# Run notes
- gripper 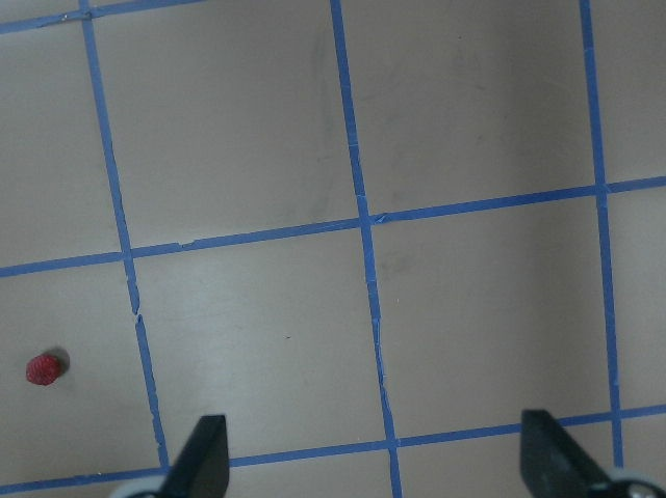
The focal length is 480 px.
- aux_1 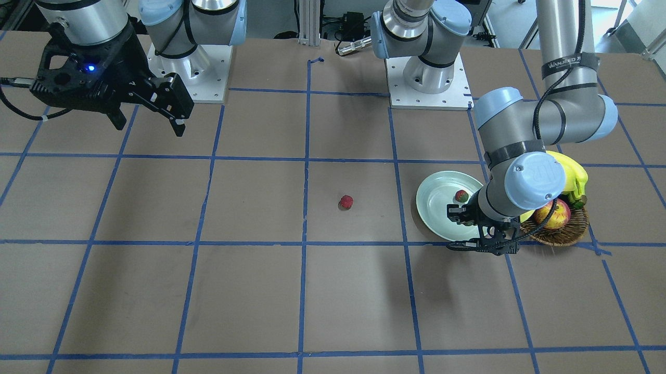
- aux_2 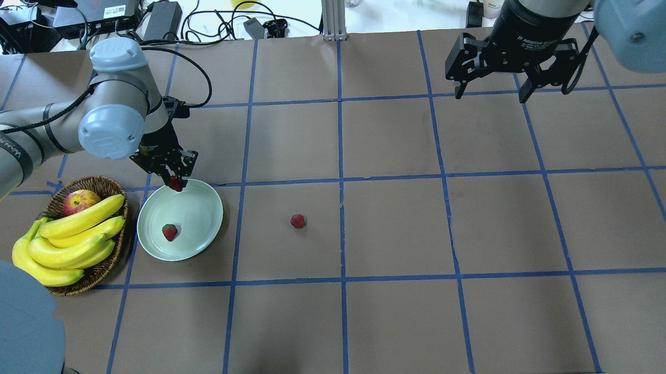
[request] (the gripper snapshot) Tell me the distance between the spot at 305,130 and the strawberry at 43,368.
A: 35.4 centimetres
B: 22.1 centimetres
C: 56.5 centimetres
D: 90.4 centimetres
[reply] A
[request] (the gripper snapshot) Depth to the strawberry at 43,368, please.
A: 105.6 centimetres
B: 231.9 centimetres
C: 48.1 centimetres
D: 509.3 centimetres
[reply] C
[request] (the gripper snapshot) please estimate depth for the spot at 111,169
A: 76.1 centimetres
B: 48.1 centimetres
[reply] B
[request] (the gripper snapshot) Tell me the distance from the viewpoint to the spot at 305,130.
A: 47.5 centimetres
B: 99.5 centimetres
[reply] A
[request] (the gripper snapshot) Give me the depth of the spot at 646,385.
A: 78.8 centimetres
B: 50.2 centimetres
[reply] B
